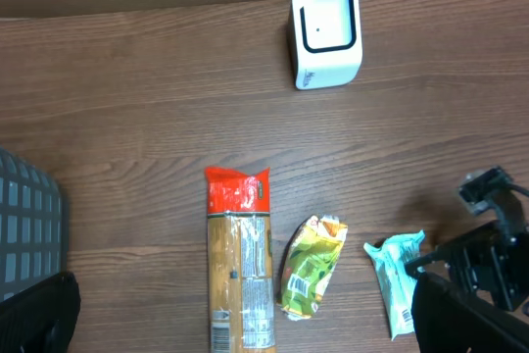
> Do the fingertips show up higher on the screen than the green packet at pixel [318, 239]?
No.
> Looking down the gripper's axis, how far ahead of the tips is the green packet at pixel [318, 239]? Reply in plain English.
260 mm from the fingertips.
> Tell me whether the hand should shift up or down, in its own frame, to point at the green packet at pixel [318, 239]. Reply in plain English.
It's down.
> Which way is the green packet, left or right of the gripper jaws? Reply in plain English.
Confirmed: right.
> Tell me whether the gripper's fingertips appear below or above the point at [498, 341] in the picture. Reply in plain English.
In the picture, the gripper's fingertips are above the point at [498, 341].
